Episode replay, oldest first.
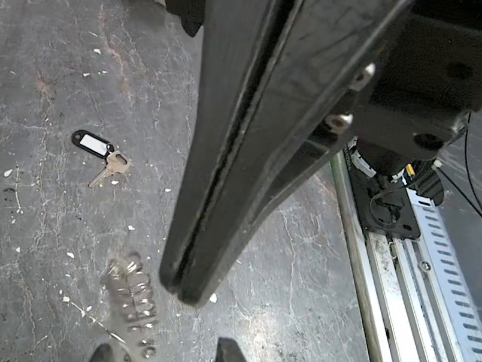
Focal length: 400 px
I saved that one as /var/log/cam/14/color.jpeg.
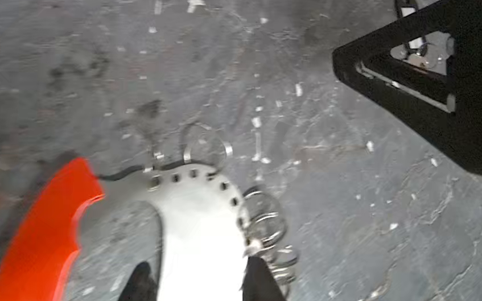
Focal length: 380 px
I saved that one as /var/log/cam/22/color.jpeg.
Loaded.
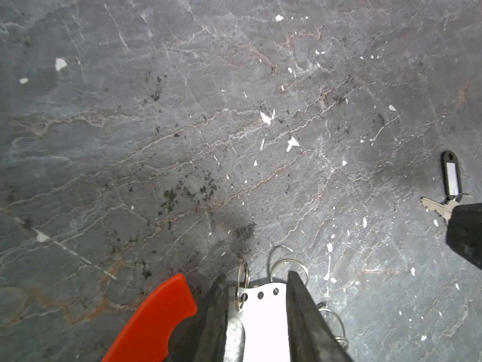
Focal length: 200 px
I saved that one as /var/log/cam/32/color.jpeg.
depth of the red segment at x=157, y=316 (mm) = 101
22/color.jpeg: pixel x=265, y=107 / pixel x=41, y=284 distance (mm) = 137
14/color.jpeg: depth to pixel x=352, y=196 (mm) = 520
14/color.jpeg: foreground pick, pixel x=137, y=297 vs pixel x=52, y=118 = pixel x=137, y=297
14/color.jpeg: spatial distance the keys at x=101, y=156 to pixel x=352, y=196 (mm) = 301
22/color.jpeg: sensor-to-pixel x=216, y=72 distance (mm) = 210
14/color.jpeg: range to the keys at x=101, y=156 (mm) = 411
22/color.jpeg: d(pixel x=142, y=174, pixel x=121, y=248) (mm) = 32
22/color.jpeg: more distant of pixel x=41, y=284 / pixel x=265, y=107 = pixel x=265, y=107
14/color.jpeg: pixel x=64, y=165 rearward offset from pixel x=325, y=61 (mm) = 301
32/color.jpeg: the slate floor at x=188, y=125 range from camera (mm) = 121
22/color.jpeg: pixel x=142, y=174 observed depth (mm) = 187
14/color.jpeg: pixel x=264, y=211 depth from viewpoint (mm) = 112
